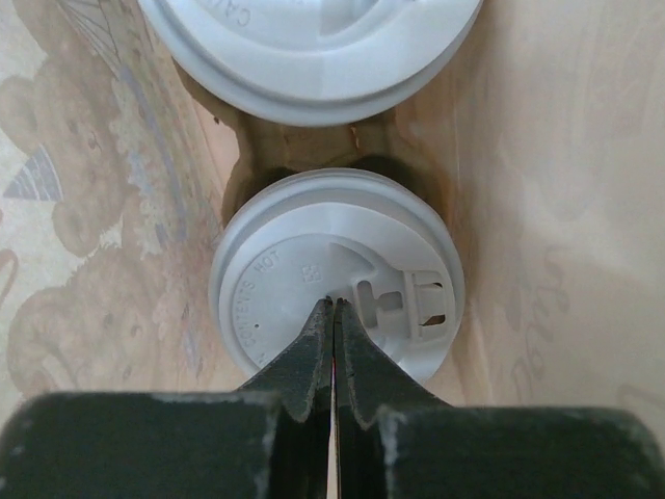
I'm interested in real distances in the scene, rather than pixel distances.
Between the spot at pixel (x=263, y=441) and the spot at pixel (x=296, y=370), the distance is 5.5 centimeters.
The spot at pixel (x=296, y=370) has a depth from the camera of 8.6 centimeters.
Relative to the camera, the spot at pixel (x=327, y=304) sits at a depth of 13.6 centimeters.
Of the spot at pixel (x=324, y=331) and the spot at pixel (x=81, y=463), the one sitting further away is the spot at pixel (x=324, y=331).
Measured point to point, the spot at pixel (x=190, y=415) and the spot at pixel (x=324, y=331) are 8.0 centimeters apart.
In camera coordinates, the spot at pixel (x=263, y=441) has a depth of 3.2 centimeters.
The photo places the spot at pixel (x=481, y=476) at a depth of 3.0 centimeters.
The spot at pixel (x=190, y=415) appears at a camera distance of 3.3 centimeters.
